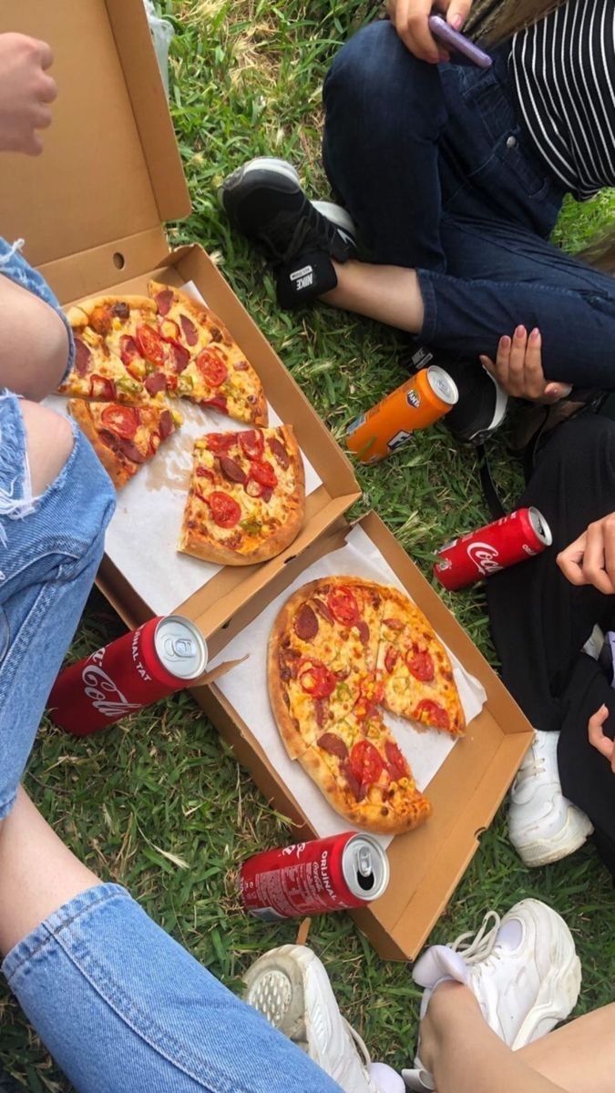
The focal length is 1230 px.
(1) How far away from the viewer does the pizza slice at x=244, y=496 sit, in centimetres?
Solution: Somewhere near 127.1 centimetres.
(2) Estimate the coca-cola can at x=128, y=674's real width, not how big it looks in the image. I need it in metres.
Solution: Close to 0.062 metres.
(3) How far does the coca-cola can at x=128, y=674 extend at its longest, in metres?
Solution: My estimate is 0.149 metres.
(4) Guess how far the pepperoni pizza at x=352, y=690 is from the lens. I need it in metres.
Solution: Roughly 1.307 metres.
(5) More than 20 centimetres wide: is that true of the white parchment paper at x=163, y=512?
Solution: Yes.
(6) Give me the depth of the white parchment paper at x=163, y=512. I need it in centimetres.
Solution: 122.3 centimetres, roughly.
